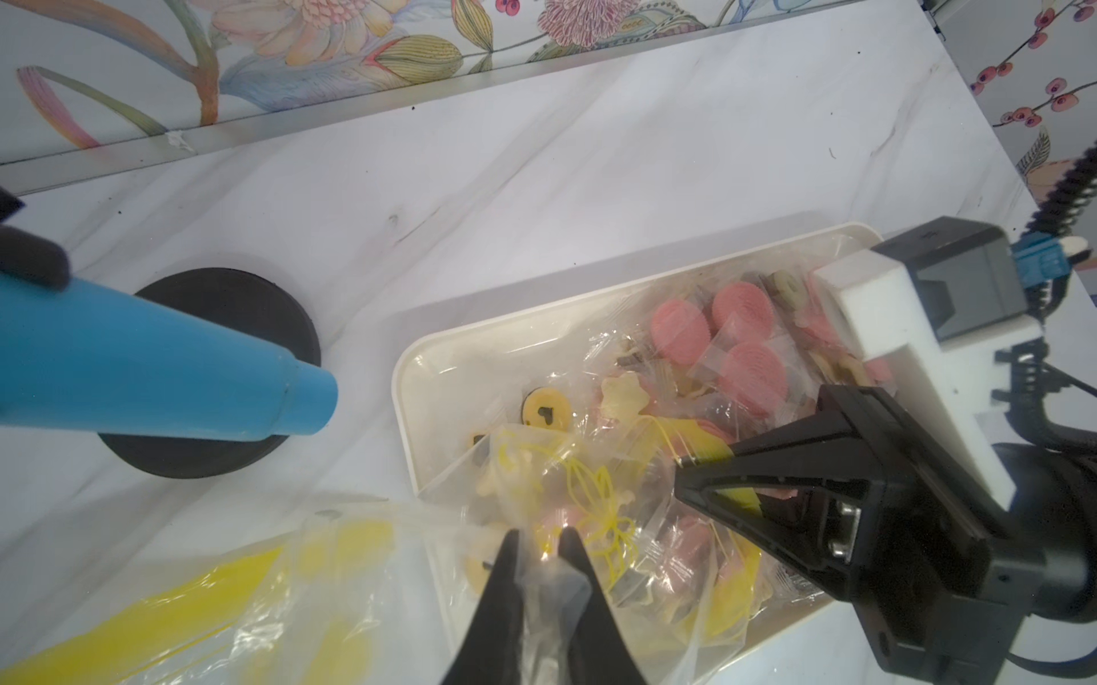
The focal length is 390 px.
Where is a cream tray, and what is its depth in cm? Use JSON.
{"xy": [410, 379], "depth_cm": 23.5}
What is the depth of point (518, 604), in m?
0.07
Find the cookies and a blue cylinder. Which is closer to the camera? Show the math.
Cookies: pixel (747, 370), depth ≈ 25.1 cm
Blue cylinder: pixel (149, 368), depth ≈ 9.3 cm
Depths: 9.3 < 25.1
Answer: blue cylinder
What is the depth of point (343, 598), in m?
0.21
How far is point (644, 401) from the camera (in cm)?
24.0
